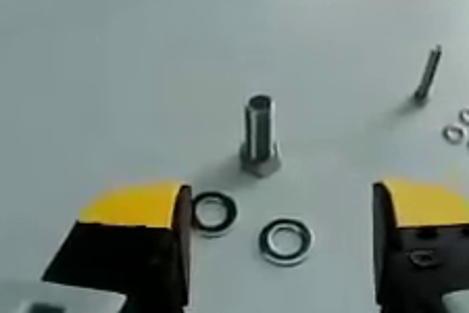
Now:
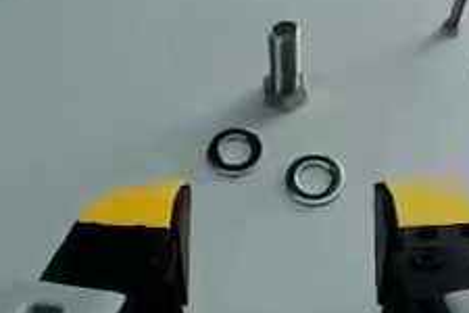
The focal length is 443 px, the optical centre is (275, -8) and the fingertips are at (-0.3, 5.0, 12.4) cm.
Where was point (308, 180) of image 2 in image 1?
[281, 242]
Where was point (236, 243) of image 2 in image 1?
[213, 297]
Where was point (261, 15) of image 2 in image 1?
[238, 83]
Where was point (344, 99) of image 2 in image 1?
[317, 165]
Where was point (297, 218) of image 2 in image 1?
[271, 276]
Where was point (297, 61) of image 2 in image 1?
[271, 132]
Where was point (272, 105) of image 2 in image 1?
[247, 171]
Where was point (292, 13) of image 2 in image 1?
[268, 86]
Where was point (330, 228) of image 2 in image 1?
[304, 283]
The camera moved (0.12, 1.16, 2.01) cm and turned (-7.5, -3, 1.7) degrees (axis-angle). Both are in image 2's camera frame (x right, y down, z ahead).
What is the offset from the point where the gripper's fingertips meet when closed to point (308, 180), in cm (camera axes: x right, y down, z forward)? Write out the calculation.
Match in image 1: (281, 242)
Lens distortion: too large to triangulate
Depth by eye ≈ 26.3 cm
Right of the camera ≈ 2.1 cm
Down from the camera ≈ 12.0 cm
From the fingertips = (right, down, depth) - fingertips = (2.1, 12.0, 26.3) - (-0.3, 5.0, 12.4) = (2.4, 7.0, 13.9) cm
Would the fingertips close on that exact spot? no
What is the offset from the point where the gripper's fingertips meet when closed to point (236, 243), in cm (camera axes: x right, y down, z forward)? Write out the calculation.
Match in image 1: (213, 297)
Lens distortion: too large to triangulate
Depth by eye ≈ 23.2 cm
Right of the camera ≈ -2.3 cm
Down from the camera ≈ 14.9 cm
From the fingertips = (right, down, depth) - fingertips = (-2.3, 14.9, 23.2) - (-0.3, 5.0, 12.4) = (-2.0, 9.9, 10.8) cm
Would the fingertips close on that exact spot? no
